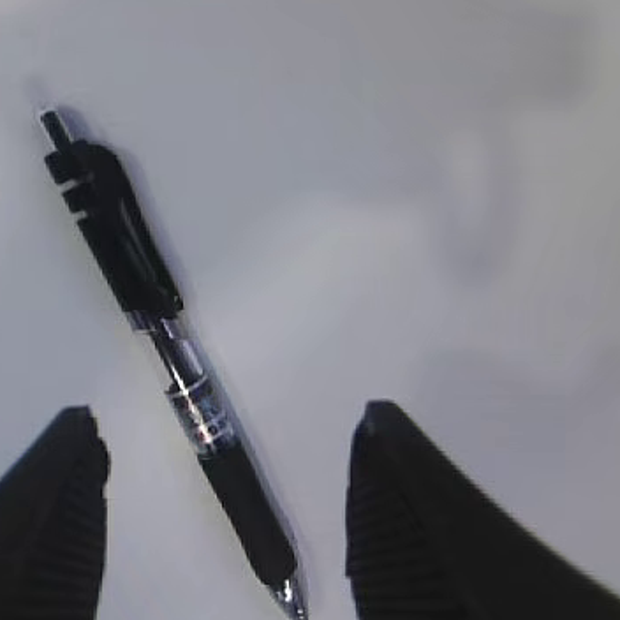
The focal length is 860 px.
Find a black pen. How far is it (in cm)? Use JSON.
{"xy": [83, 168], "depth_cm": 20.7}
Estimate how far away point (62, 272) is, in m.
0.218
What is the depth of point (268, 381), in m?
0.227
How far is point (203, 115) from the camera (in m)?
0.216
